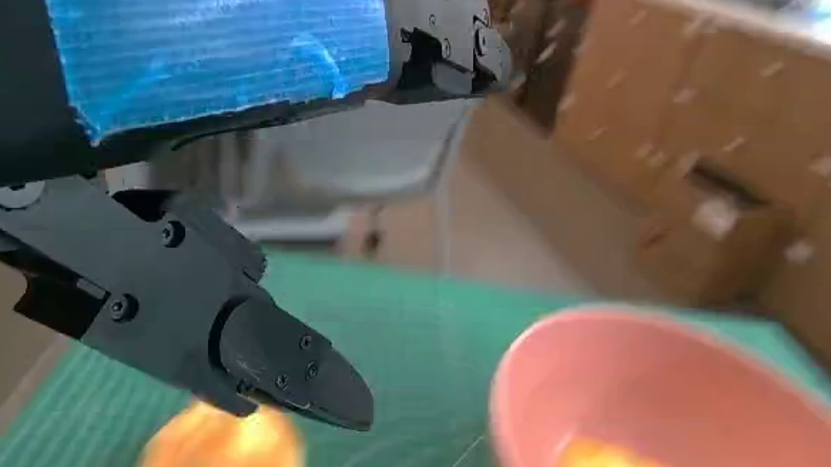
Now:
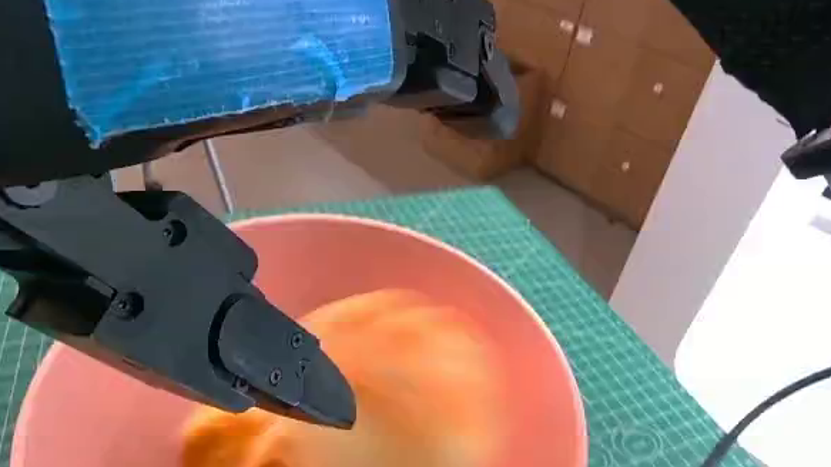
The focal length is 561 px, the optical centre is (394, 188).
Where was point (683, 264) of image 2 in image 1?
out of view
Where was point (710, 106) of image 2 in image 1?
out of view
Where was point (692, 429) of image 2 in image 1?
out of view
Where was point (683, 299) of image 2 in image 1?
out of view
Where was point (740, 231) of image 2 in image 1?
out of view
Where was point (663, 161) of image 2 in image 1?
out of view
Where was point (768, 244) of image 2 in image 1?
out of view
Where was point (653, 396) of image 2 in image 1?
out of view
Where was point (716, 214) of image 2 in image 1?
out of view
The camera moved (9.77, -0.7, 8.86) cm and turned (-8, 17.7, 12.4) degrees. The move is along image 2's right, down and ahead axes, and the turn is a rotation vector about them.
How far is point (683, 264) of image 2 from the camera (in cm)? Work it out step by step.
Match in image 1: out of view, so can't triangulate
Depth ≈ 103.4 cm
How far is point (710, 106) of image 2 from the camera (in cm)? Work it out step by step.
Match in image 1: out of view, so can't triangulate
Depth ≈ 91.0 cm
